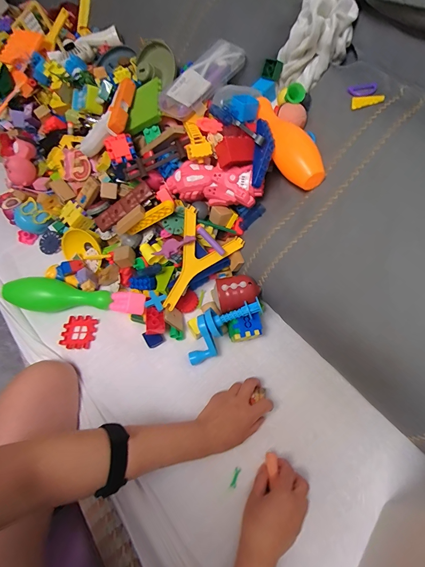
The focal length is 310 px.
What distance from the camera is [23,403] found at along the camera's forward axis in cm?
47.4

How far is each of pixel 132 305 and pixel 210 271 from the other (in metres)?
0.15

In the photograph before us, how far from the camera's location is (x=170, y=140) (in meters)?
0.55

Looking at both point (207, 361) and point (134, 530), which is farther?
point (207, 361)

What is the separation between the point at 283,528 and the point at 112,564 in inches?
9.88

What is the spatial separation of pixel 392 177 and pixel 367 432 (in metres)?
0.40

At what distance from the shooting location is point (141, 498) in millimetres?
436

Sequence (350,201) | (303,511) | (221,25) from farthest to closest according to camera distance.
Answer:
(221,25)
(350,201)
(303,511)

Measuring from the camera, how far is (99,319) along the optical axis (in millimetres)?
576

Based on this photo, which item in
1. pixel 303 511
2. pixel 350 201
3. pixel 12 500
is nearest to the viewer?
pixel 12 500

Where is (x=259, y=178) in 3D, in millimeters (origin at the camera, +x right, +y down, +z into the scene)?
(77, -174, 507)

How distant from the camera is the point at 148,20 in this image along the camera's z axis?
2.329 feet

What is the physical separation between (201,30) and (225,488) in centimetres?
83.2

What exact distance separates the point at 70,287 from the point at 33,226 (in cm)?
19.0

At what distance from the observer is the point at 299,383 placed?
0.53 meters

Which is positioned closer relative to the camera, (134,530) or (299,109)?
(134,530)

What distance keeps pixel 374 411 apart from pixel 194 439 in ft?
0.99

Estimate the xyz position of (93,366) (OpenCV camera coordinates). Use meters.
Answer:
(-0.211, 0.148, 0.545)

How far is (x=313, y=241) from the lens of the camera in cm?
49.3

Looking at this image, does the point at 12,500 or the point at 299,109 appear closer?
the point at 12,500

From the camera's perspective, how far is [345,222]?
47.1cm

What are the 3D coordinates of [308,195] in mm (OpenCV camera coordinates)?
(162, -150, 519)

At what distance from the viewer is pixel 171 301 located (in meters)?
0.54
